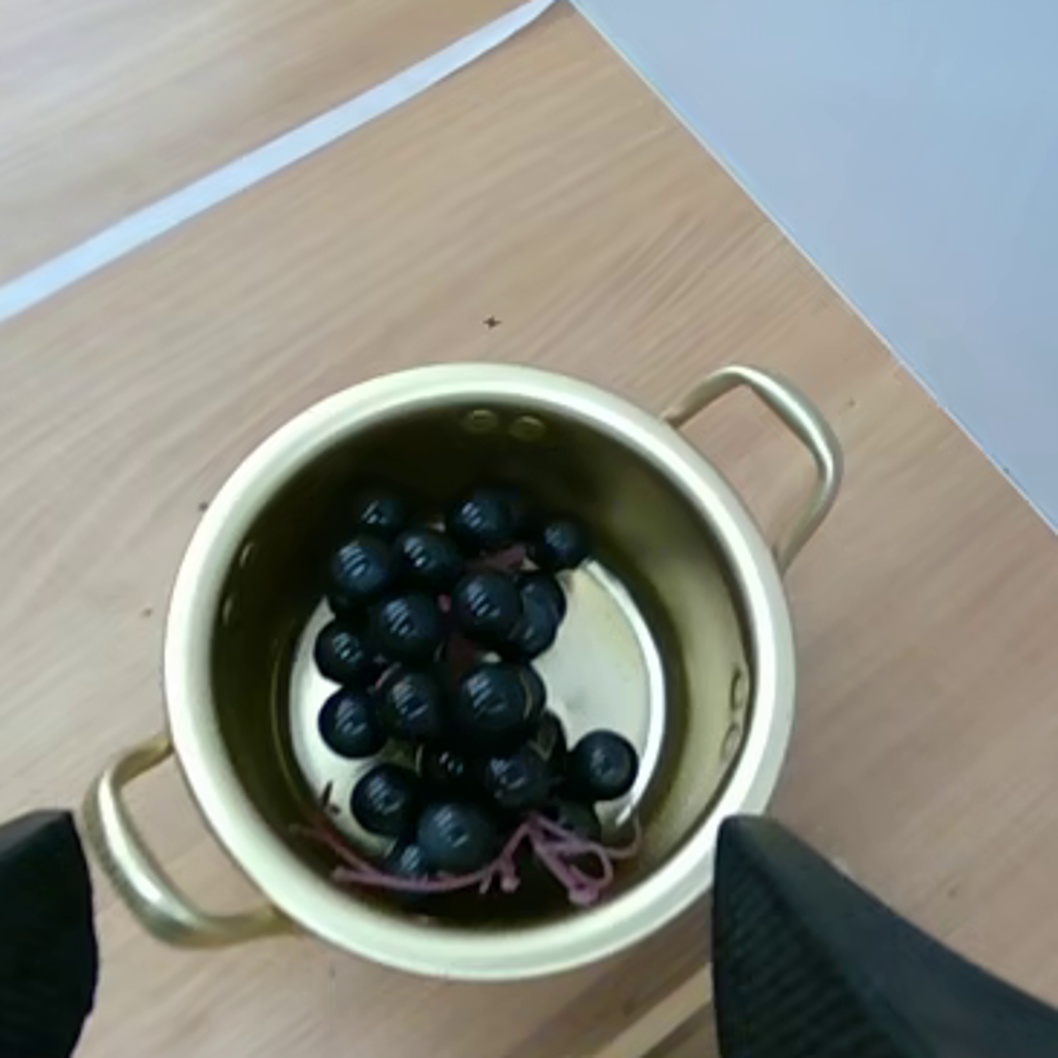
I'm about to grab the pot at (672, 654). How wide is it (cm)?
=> 16.3cm.
